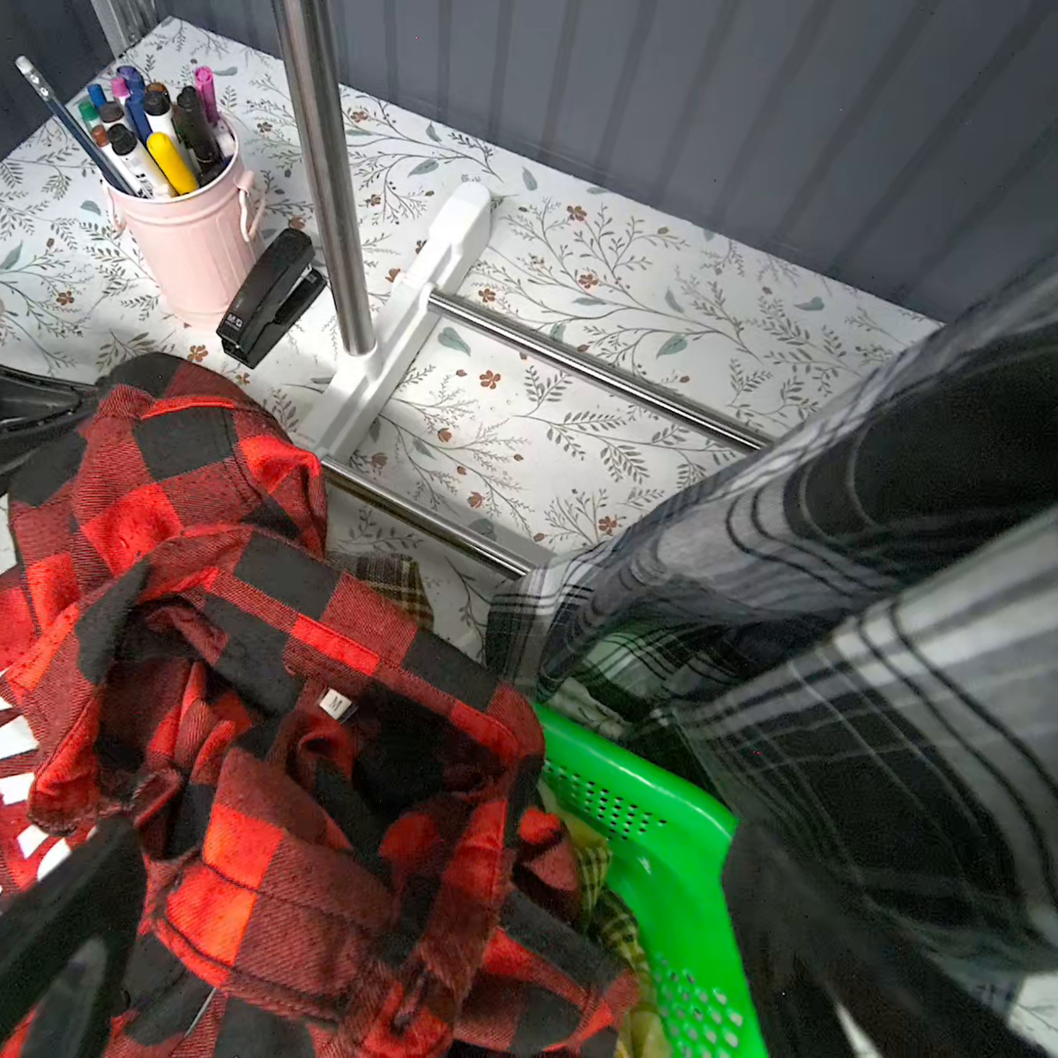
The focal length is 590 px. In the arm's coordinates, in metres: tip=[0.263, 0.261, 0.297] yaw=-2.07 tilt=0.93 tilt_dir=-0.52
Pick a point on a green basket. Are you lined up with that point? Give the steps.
Green basket: at (663, 824)
Spot straight below the gripper: (441, 850)
Offset right in the image ≈ 0.108 m
Offset up in the image ≈ 0.010 m
Image right, in the arm's axes = (cos(yaw), sin(yaw)) = (cos(-2.07), sin(-2.07)) = (-0.479, -0.878)
Image up, in the arm's axes = (-sin(yaw), cos(yaw)) = (0.878, -0.479)
Move = offset right · image right + offset up · image up = 0.108 · (-0.479, -0.878) + 0.010 · (0.878, -0.479) = (-0.043, -0.100) m
New position = tip + move = (0.263, 0.261) + (-0.043, -0.100) = (0.220, 0.161) m
Distance to move = √((-0.043)² + (-0.100)²) = 0.109 m
Lined up (within 0.02 m)? 0.109 ≥ 0.02, so no
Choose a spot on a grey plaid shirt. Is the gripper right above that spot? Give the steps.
Grey plaid shirt: at (963, 629)
Spot straight below the gripper: (441, 850)
Offset right in the image ≈ 0.081 m
Offset up in the image ≈ 0.031 m
Image right, in the arm's axes = (cos(yaw), sin(yaw)) = (cos(-2.07), sin(-2.07)) = (-0.479, -0.878)
Image up, in the arm's axes = (-sin(yaw), cos(yaw)) = (0.878, -0.479)
Move = offset right · image right + offset up · image up = 0.081 · (-0.479, -0.878) + 0.031 · (0.878, -0.479) = (-0.012, -0.086) m
New position = tip + move = (0.263, 0.261) + (-0.012, -0.086) = (0.251, 0.175) m
Distance to move = √((-0.012)² + (-0.086)²) = 0.087 m
Lined up (within 0.02 m)? 0.087 ≥ 0.02, so no
